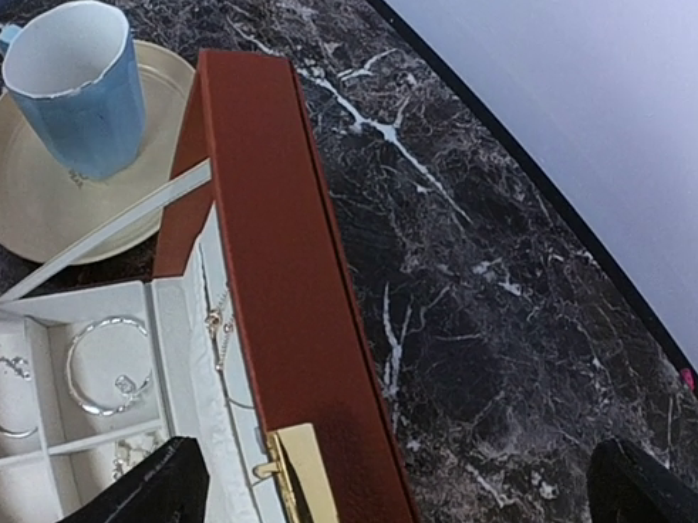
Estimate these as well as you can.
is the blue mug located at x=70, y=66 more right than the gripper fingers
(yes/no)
No
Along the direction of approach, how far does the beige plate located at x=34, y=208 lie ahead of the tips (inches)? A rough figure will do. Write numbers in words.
Eight inches
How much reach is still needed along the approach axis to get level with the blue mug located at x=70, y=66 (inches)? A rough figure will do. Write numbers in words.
Nine inches
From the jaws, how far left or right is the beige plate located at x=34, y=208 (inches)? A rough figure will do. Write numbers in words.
Left ten inches
